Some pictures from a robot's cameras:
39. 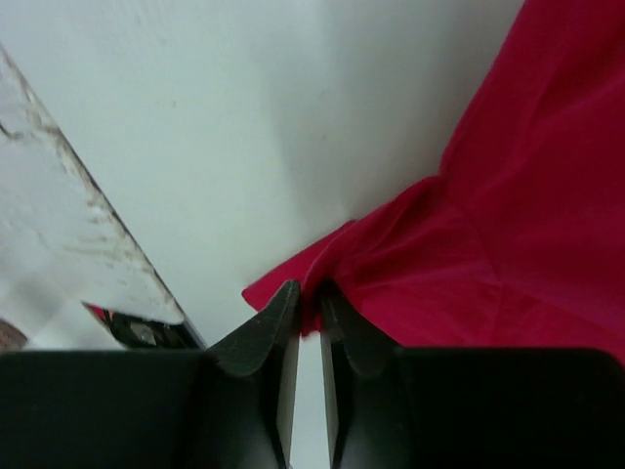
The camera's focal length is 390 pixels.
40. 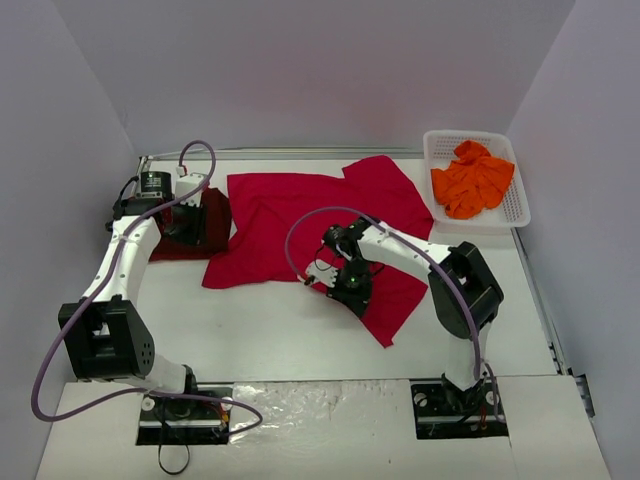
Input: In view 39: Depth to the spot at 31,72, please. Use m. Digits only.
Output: 0.176
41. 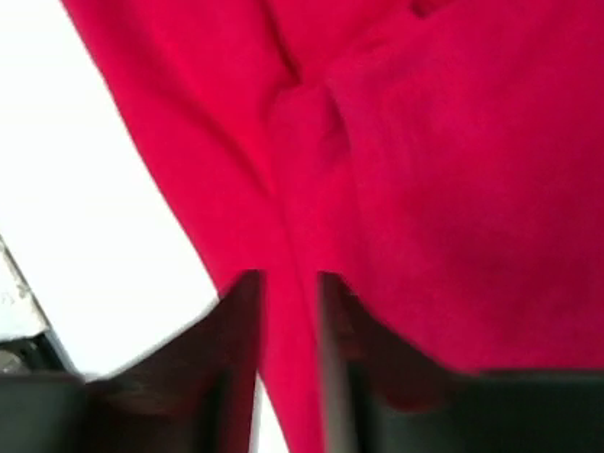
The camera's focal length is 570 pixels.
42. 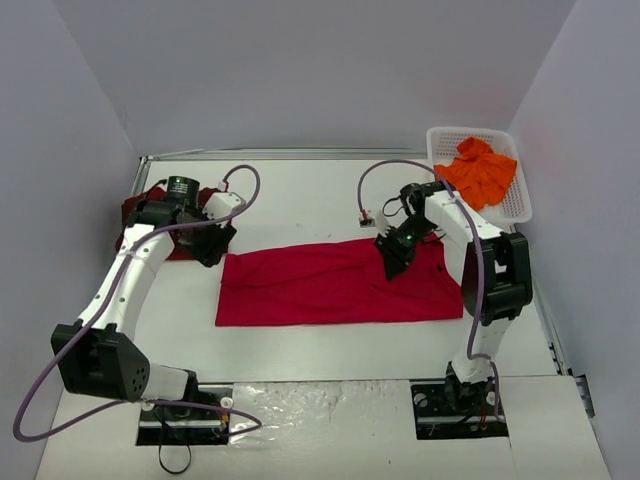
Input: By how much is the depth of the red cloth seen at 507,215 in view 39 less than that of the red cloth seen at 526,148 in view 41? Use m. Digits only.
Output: 0.039
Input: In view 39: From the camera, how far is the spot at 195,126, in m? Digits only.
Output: 0.167
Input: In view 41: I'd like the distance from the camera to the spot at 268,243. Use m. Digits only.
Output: 0.227
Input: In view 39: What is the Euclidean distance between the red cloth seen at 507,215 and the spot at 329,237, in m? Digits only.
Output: 0.079
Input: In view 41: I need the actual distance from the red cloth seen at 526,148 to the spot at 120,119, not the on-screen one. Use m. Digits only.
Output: 0.163
